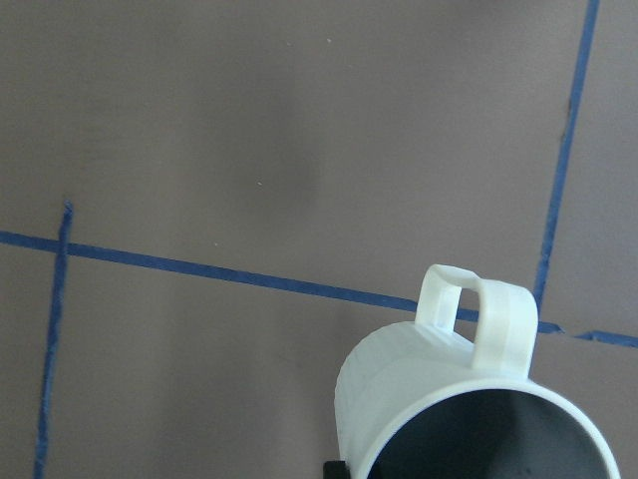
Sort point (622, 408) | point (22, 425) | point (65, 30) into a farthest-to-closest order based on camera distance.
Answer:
1. point (622, 408)
2. point (22, 425)
3. point (65, 30)

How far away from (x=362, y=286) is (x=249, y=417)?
148 millimetres

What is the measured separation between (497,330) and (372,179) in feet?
0.749

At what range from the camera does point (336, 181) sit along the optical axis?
384 mm

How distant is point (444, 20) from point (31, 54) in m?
0.327

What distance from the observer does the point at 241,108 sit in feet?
1.222

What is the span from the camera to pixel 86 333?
0.382m

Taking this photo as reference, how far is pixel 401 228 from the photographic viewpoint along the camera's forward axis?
392 millimetres

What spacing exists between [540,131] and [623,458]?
0.313m

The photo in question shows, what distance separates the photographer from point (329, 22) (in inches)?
14.59

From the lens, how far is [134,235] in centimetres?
37.6

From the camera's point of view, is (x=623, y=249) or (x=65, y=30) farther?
(x=623, y=249)

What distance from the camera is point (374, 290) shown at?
396 millimetres

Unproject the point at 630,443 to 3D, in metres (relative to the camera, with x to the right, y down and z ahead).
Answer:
(0.290, 0.188, 0.429)

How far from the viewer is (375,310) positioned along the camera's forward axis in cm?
39.8

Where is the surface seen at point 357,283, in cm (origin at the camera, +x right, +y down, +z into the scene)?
(3.2, 3.5, 39.4)

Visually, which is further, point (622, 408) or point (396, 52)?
point (622, 408)

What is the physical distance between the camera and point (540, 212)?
1.314ft

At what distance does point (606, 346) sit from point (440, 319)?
10.24 inches

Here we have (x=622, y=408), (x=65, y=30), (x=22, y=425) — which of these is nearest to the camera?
(x=65, y=30)

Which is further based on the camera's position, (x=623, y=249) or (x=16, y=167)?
(x=623, y=249)

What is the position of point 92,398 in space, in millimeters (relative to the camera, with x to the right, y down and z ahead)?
(-190, 131, 387)

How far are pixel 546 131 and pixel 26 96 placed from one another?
42.3cm
